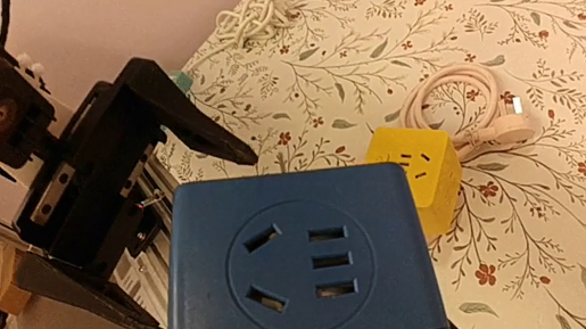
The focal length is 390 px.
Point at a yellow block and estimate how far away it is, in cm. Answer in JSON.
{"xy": [424, 151], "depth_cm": 26.0}
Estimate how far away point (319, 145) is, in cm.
43.1
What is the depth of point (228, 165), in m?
0.493
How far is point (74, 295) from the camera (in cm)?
14.8
